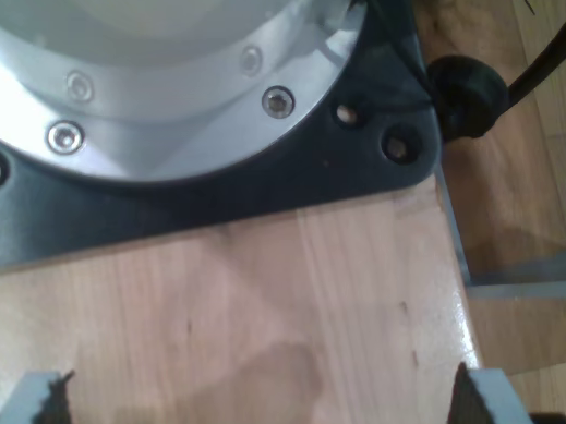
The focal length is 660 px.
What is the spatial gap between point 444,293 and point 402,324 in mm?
15

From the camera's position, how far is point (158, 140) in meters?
0.144

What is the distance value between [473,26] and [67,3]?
1.098 meters

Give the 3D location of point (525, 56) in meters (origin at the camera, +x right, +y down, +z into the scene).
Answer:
(0.396, -0.255, 1.099)

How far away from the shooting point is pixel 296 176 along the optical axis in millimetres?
174

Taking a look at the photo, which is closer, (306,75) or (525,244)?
(306,75)

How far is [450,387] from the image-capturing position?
0.188 metres

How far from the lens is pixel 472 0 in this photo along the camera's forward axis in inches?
43.06

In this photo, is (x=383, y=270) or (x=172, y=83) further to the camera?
(x=383, y=270)

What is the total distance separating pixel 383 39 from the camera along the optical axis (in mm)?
182

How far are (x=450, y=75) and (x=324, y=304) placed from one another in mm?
74

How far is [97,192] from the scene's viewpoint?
163 mm

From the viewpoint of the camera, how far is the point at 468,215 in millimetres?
1042

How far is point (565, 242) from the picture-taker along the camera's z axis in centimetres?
105.2

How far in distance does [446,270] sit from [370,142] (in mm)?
43

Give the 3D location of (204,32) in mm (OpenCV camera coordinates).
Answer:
(-11, -26, 95)

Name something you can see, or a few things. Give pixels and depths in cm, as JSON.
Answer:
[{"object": "table", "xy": [256, 302], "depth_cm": 18.3}]
